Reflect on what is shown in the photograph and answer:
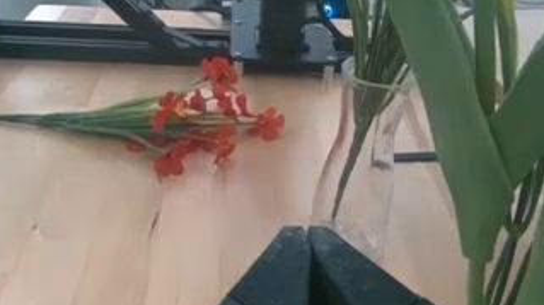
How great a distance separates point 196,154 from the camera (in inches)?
19.79

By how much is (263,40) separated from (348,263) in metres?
0.59

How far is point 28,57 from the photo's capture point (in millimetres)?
642

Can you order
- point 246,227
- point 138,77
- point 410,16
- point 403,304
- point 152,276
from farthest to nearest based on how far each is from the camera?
point 138,77, point 246,227, point 152,276, point 410,16, point 403,304

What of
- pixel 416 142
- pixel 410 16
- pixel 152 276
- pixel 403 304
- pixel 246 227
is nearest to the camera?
pixel 403 304

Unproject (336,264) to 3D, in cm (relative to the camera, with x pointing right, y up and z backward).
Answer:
(1.0, -1.7, -8.6)

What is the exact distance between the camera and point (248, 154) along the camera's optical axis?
0.51 meters

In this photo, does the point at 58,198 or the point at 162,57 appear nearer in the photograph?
the point at 58,198

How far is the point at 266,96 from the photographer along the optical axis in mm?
611

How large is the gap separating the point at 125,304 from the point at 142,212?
0.09m

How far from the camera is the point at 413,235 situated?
434 millimetres

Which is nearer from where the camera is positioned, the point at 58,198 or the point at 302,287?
the point at 302,287

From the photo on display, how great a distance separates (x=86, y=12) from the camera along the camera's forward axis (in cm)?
75.5

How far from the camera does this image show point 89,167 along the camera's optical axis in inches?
18.57

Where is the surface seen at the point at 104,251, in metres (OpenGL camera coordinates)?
(-0.120, -0.071, -0.390)

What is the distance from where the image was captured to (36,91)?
578mm

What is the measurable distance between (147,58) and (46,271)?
0.34 metres

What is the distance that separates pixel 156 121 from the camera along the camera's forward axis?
1.591ft

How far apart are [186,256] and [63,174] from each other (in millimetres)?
146

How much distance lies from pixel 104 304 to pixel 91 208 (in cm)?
10.0

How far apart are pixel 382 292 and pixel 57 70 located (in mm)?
617

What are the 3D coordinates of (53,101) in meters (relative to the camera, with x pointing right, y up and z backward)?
(-0.226, 0.053, -0.563)
